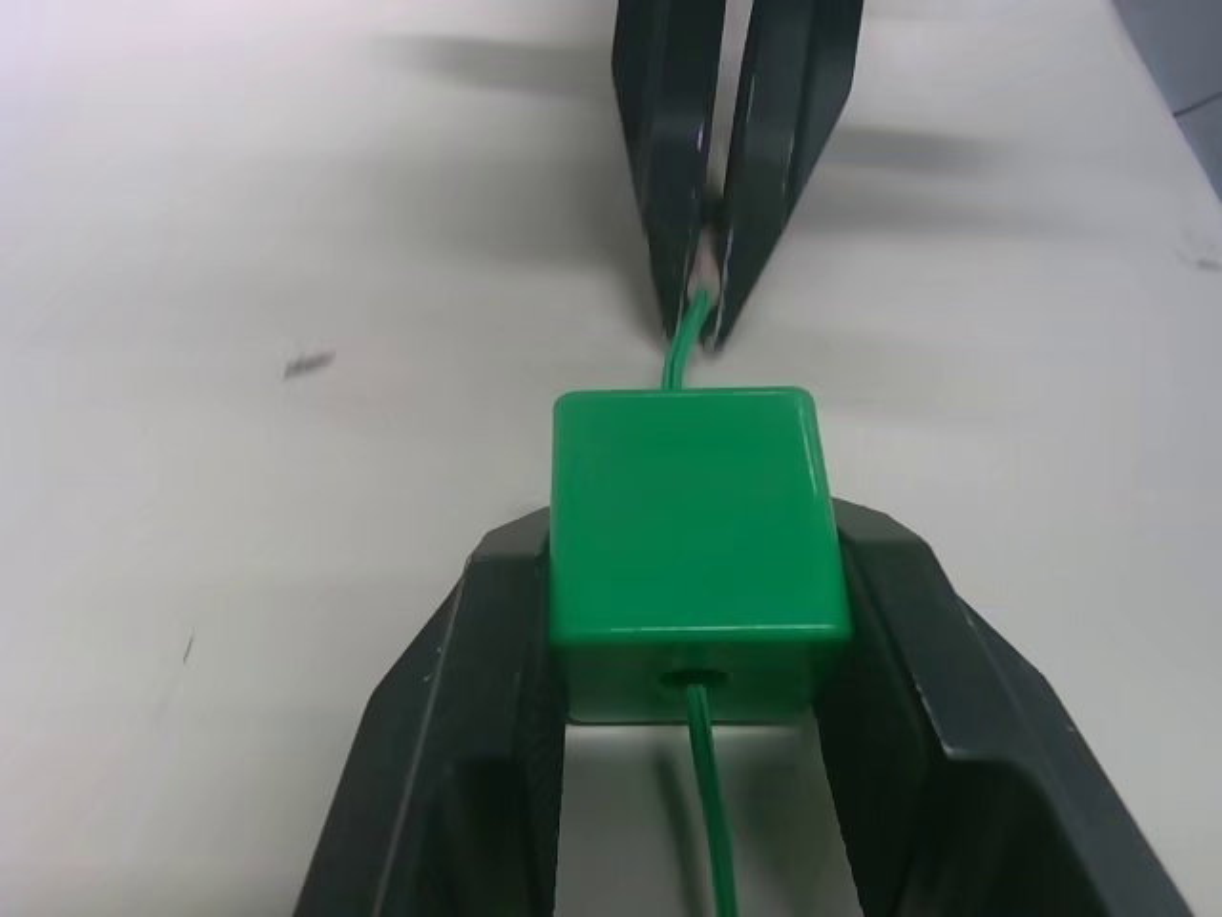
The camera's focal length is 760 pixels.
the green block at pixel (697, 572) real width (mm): 28
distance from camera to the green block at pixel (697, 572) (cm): 7
